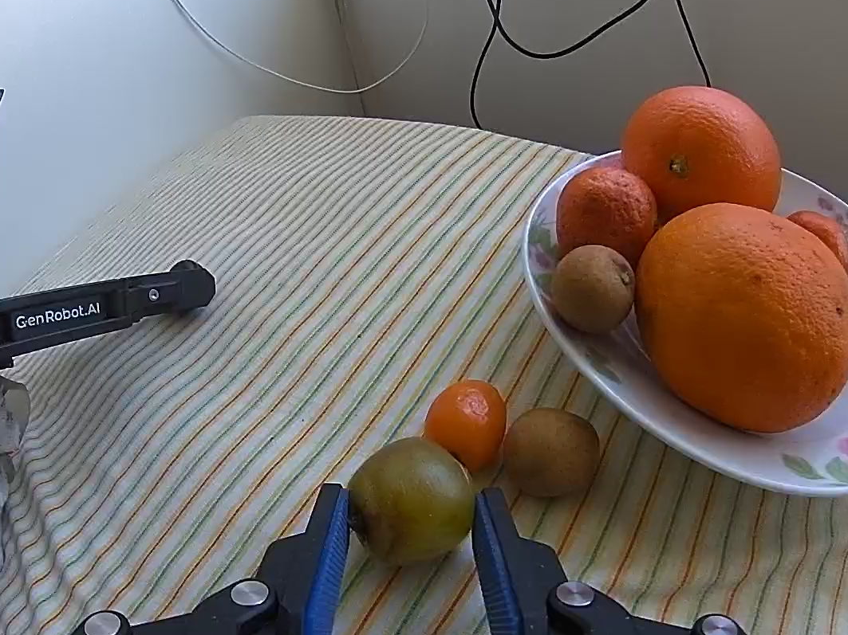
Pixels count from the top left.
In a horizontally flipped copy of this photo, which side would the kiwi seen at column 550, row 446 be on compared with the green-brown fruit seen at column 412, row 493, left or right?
left

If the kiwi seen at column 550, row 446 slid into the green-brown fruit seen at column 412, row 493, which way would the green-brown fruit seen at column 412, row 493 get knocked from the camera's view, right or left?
left

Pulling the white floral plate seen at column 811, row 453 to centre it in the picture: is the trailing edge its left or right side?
right

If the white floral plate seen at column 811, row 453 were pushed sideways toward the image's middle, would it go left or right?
left

